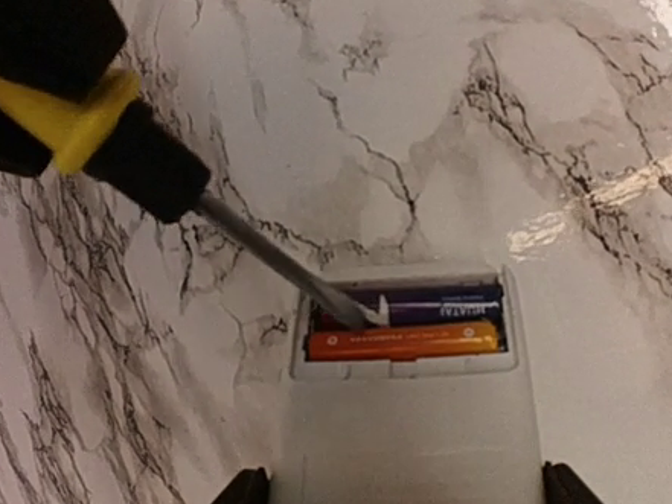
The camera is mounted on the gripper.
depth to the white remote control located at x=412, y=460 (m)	0.090
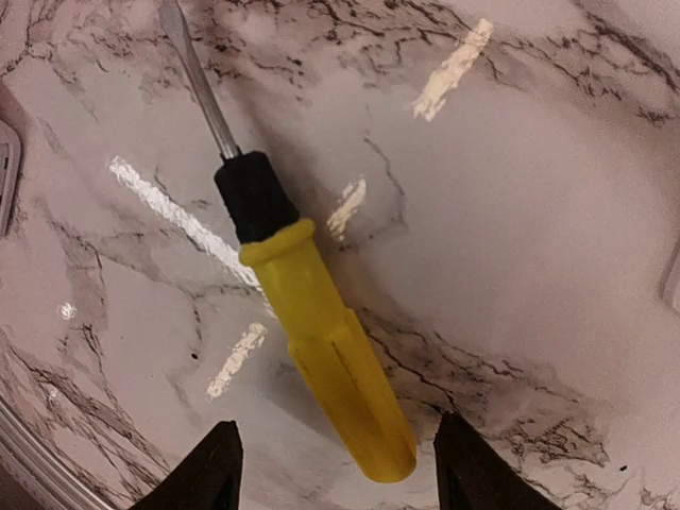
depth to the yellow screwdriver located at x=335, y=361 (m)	0.080
